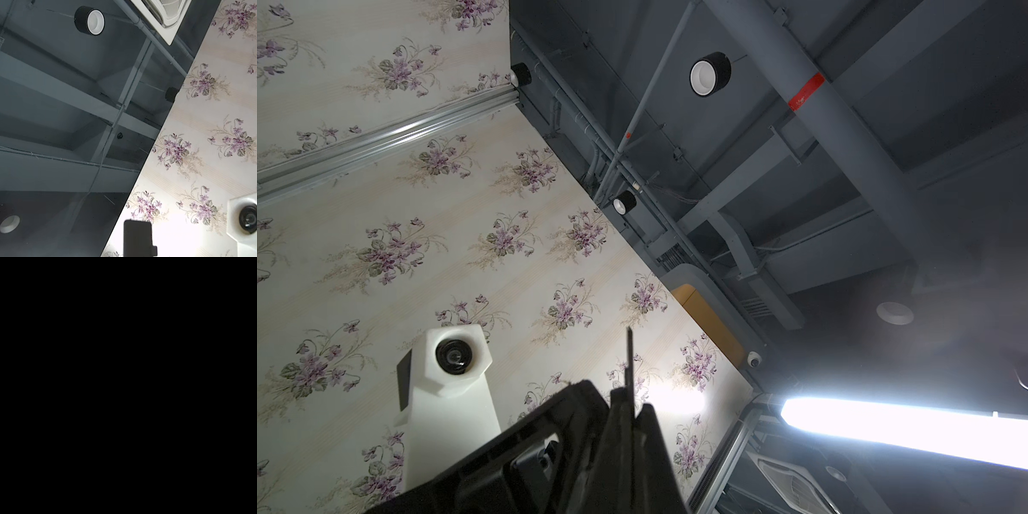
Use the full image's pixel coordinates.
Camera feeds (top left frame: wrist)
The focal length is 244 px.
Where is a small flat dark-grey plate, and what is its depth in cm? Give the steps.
Location: (137, 243)
Opposite edges: (123, 245), (152, 245)
Span in the image = 152 - 123 = 29 px
Actual span ≈ 1.3 cm
Depth = focal length · actual span / span in the image = 244 · 1.3 / 29 = 10.9 cm
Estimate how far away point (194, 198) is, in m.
0.74
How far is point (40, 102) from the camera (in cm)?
223.5
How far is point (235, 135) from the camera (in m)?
0.72
